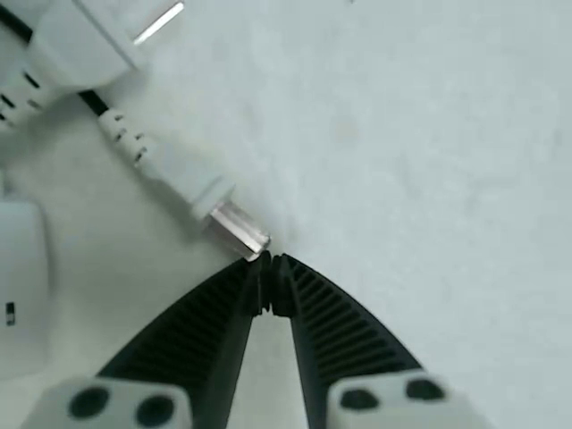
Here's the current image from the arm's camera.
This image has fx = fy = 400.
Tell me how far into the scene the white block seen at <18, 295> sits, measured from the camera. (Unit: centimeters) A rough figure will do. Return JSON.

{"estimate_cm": 11}

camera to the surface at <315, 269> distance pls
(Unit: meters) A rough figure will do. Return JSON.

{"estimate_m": 0.13}

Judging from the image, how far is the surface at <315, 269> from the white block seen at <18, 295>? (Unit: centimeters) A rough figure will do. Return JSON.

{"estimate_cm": 8}

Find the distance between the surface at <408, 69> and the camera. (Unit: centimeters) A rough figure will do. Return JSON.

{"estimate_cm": 11}

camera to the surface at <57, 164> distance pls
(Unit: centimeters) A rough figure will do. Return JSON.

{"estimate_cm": 12}

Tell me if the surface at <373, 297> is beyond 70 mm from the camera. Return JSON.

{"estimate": true}

